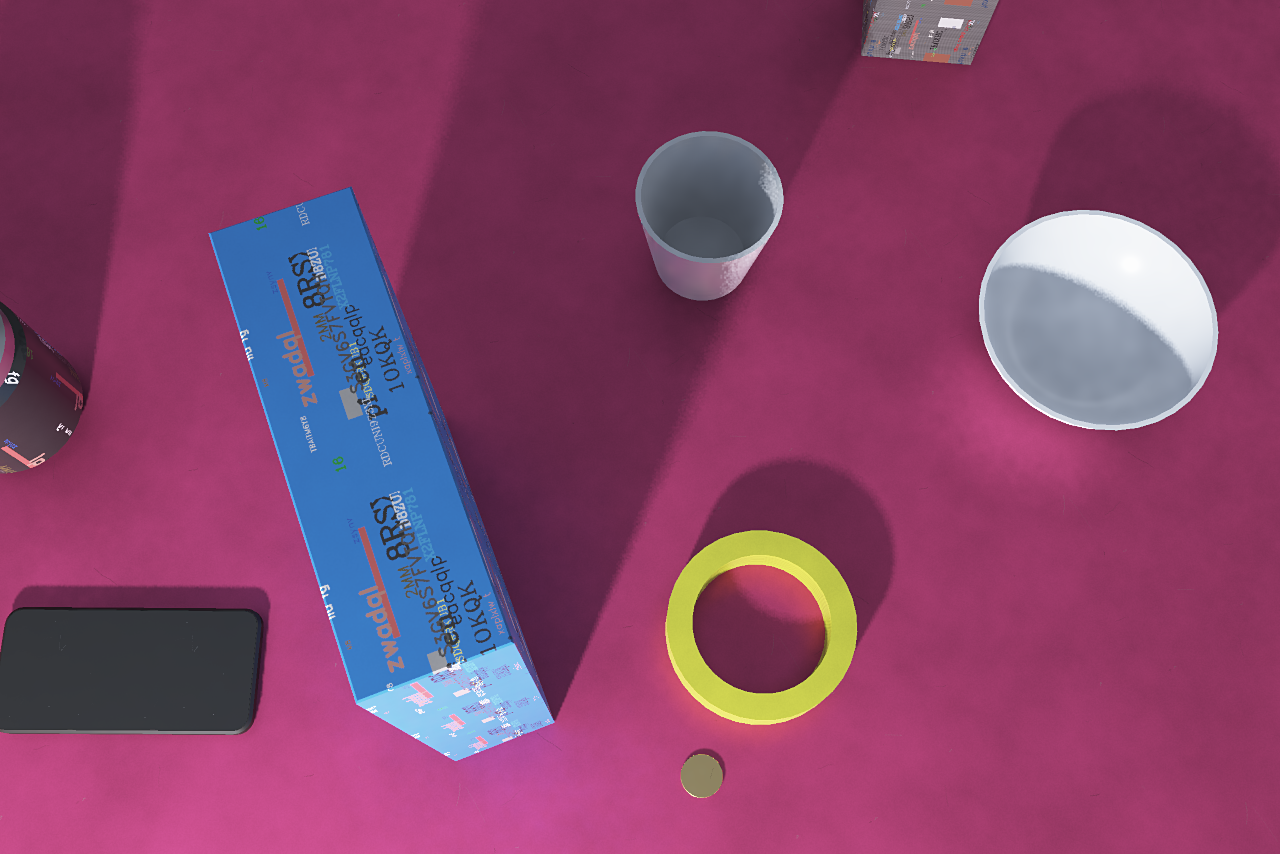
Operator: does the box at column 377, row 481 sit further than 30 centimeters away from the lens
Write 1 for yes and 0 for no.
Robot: 1
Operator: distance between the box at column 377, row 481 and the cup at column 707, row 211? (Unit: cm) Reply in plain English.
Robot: It's about 39.2 centimeters.
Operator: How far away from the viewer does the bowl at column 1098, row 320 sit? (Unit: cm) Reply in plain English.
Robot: The bowl at column 1098, row 320 sits about 78.5 centimeters away.
